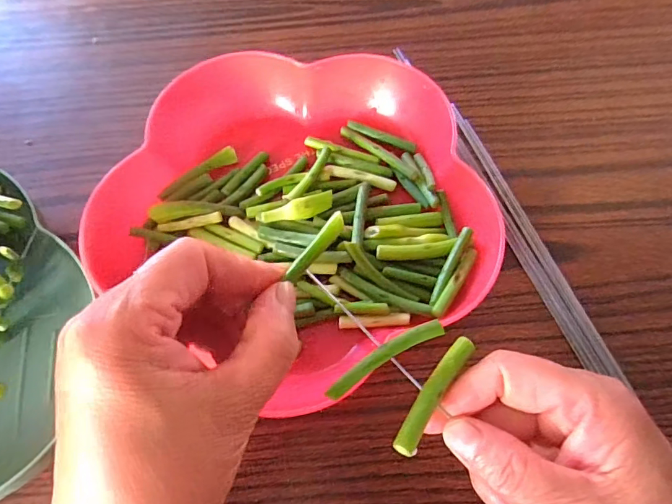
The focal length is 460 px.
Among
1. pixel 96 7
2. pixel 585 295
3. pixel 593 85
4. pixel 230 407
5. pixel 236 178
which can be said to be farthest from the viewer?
pixel 96 7

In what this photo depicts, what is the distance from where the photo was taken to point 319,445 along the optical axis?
0.228 meters

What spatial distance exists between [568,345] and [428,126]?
0.473 feet

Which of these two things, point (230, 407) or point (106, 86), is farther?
point (106, 86)

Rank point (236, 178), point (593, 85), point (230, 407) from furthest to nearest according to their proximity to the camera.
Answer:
1. point (593, 85)
2. point (236, 178)
3. point (230, 407)

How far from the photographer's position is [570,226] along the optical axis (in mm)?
275

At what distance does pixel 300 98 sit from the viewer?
11.76 inches

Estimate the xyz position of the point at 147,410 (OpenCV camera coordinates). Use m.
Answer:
(-0.053, 0.045, 0.131)

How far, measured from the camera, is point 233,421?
5.72 inches

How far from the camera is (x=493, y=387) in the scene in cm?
17.9

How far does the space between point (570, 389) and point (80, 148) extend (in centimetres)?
32.0

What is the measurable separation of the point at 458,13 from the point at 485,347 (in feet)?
0.799

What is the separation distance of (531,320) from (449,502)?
4.03 inches

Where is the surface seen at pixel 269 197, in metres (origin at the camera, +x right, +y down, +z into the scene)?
(-0.040, -0.032, 0.277)

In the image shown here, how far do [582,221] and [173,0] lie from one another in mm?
337

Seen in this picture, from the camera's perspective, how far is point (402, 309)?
240 mm

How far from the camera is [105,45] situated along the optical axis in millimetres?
346

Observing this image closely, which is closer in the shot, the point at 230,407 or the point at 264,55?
the point at 230,407

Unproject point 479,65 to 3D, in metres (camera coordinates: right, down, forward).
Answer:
(0.101, -0.132, 0.328)

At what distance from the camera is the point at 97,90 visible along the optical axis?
0.332 m

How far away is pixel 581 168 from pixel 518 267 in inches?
3.33

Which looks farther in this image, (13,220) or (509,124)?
(509,124)

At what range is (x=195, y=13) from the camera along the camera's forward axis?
0.357m
